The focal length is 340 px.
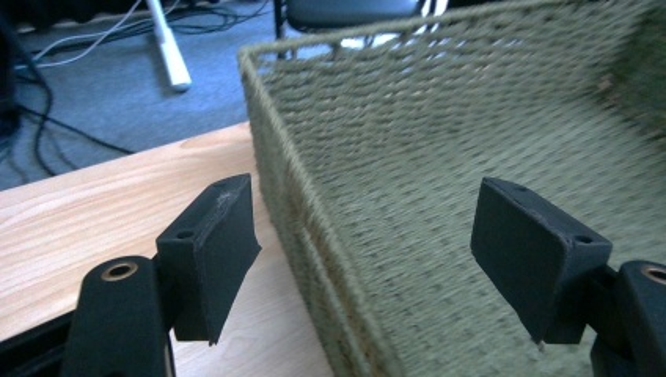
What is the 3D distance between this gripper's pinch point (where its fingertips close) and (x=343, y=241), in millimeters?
134

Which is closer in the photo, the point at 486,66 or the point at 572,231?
the point at 572,231

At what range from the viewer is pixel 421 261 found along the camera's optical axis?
0.777 ft

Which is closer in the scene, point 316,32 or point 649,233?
point 649,233

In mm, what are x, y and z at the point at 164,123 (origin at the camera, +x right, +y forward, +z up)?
(-615, 1235, 239)

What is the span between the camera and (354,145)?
27.4 centimetres

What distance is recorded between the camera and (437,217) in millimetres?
261

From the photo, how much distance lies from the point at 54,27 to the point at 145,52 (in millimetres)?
507

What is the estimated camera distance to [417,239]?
0.812 feet

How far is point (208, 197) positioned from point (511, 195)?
0.260ft

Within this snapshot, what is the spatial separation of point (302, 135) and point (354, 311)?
15.8 cm

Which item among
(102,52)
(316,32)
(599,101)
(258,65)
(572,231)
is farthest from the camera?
(102,52)

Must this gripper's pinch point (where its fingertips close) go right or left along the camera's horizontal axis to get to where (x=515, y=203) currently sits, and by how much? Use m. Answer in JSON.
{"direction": "right", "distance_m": 0.037}

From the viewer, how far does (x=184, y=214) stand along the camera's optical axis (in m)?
0.079

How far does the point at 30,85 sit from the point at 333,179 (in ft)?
5.408

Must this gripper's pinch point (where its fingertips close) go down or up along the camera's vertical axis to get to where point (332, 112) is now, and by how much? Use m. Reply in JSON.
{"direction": "up", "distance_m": 0.061}

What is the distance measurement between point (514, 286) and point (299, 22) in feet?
2.992

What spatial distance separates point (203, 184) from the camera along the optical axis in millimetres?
278

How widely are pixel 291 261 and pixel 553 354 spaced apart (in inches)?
6.60

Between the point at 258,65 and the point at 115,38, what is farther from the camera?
the point at 115,38

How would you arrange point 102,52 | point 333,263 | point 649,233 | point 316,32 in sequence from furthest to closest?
point 102,52
point 316,32
point 649,233
point 333,263

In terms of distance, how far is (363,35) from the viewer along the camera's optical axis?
8.22 inches

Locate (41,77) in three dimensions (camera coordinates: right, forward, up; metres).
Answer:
(-1.157, 1.343, 0.441)

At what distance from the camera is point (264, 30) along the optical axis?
1.673 m

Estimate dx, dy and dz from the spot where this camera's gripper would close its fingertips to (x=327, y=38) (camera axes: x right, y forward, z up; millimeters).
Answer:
(-13, 88, 96)

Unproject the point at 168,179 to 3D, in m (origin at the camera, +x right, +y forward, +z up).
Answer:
(-0.135, 0.280, 0.007)

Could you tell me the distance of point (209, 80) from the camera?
140.0cm
